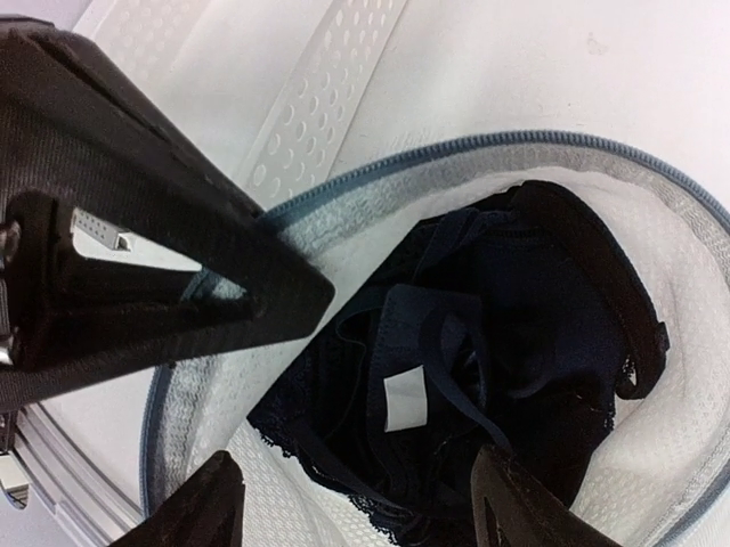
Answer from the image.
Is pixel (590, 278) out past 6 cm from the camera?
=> yes
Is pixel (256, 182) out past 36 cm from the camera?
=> no
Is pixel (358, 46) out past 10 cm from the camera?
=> yes
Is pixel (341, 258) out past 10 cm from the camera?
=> no
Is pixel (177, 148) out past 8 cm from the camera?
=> no
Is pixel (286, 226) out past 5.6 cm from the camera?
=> yes
